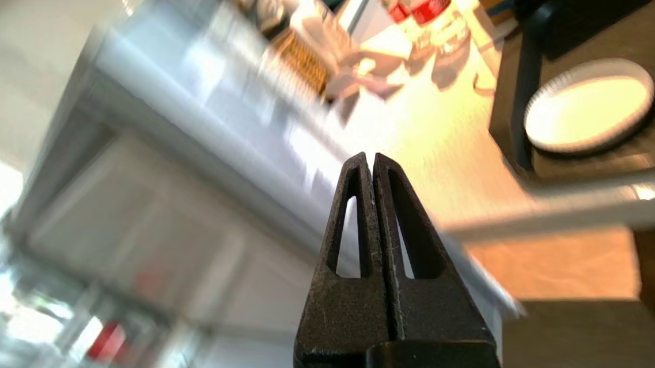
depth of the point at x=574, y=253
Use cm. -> approximately 115.6 cm
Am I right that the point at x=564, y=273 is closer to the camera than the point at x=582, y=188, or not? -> no
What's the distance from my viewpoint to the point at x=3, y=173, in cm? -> approximately 58.3 cm
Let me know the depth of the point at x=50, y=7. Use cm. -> approximately 118.1 cm
